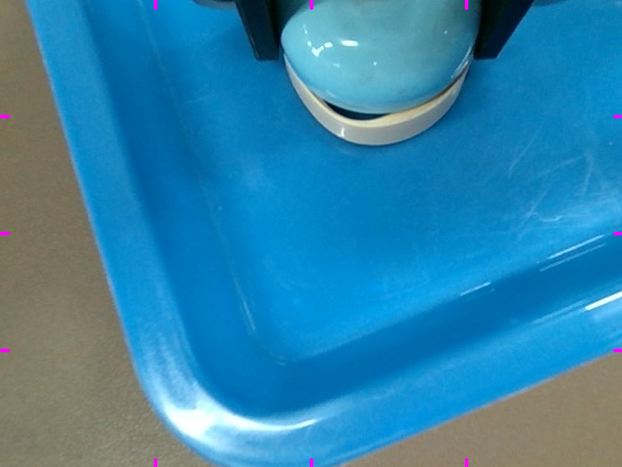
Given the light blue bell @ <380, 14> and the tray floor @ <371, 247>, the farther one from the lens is the tray floor.
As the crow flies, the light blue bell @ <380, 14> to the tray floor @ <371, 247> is 66 millimeters.
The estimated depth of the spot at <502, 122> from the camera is 152 millimeters.
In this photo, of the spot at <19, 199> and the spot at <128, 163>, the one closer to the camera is the spot at <128, 163>.
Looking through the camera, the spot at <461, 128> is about 153 millimeters away.
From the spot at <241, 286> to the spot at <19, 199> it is 80 millimeters.
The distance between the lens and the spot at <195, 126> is 160 millimeters.
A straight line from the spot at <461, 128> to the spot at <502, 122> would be 13 millimeters long.
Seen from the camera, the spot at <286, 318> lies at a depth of 148 millimeters.
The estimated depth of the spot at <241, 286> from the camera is 151 millimeters.
